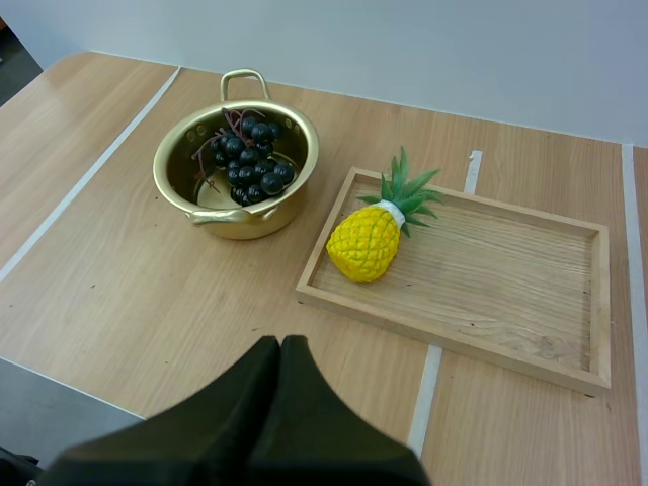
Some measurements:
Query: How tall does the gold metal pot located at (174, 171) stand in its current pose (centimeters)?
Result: around 9.3 cm
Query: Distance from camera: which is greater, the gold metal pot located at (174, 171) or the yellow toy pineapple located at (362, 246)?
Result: the gold metal pot
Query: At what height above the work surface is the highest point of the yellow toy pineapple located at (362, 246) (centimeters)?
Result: around 6.7 cm
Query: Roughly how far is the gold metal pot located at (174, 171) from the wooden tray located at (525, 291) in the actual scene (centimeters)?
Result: around 36.4 cm
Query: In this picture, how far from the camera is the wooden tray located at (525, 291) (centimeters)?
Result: around 35.8 cm
